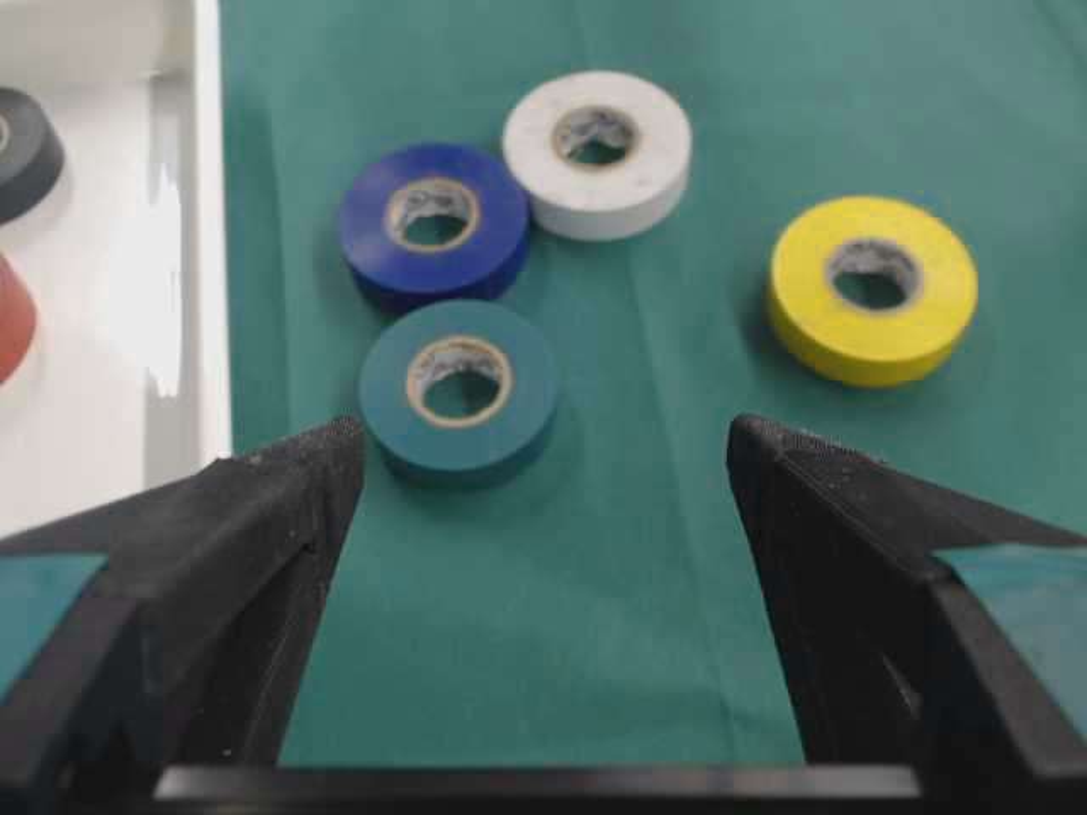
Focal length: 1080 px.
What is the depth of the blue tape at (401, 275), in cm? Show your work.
Physical size ≈ 7.3 cm
Opposite edges: (340, 239), (527, 211)
Size in pixels = sqrt((527 - 340)^2 + (239 - 211)^2) = 189 px
Distance = focal length * physical size / size in pixels = 1080 * 7.3 / 189 = 41.7 cm
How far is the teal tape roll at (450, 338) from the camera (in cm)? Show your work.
Physical size ≈ 6.9 cm
Opposite edges: (360, 393), (556, 393)
Size in pixels = 556 - 360 = 196 px
Distance = focal length * physical size / size in pixels = 1080 * 6.9 / 196 = 38.0 cm
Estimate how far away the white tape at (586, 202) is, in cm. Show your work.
Physical size ≈ 7.3 cm
Opposite edges: (505, 156), (688, 156)
Size in pixels = 688 - 505 = 183 px
Distance = focal length * physical size / size in pixels = 1080 * 7.3 / 183 = 43.1 cm
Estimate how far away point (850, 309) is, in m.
0.392
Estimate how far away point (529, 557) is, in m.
0.368
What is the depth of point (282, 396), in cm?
40.3
